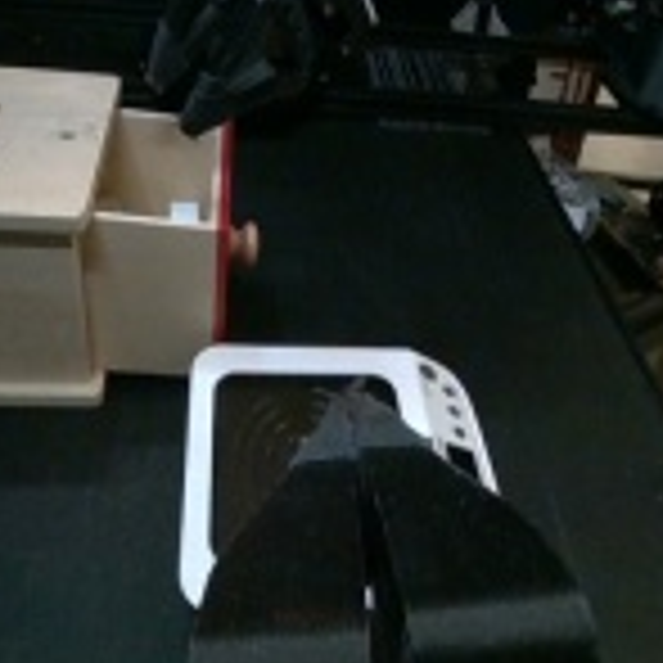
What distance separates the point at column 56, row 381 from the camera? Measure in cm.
44.3 centimeters
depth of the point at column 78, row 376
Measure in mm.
443 millimeters
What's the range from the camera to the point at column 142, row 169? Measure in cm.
51.6 centimeters
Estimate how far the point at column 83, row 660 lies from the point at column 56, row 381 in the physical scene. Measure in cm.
15.2 centimeters
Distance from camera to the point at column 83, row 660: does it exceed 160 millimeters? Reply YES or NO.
YES
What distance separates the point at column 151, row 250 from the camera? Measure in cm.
42.4 centimeters
